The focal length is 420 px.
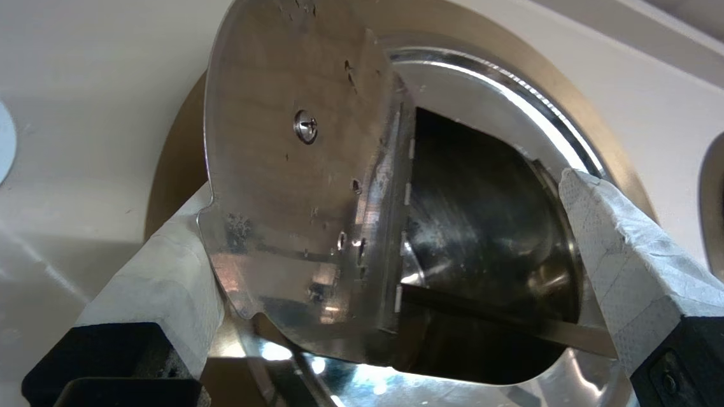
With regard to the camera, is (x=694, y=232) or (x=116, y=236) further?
(x=694, y=232)

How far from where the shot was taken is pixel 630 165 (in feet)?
0.918

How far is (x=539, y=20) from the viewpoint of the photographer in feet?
1.038

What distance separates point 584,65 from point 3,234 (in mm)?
366

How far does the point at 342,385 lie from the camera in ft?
0.517

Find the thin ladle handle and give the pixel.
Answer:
(505, 320)

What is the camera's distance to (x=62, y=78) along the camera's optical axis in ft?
0.533

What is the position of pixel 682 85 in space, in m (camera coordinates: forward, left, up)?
(0.372, -0.295, 0.109)

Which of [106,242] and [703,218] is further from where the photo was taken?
[703,218]

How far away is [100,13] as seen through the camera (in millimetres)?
179

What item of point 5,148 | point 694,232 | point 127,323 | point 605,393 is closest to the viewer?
point 127,323

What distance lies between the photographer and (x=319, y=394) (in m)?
0.154

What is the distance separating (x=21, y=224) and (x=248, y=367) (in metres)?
0.090

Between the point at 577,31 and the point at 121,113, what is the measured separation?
33.5cm

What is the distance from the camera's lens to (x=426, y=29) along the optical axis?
0.245 metres

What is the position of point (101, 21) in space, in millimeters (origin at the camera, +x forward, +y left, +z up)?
(178, 111, 77)

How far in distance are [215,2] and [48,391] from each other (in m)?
0.193

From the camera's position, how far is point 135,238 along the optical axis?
0.153 meters
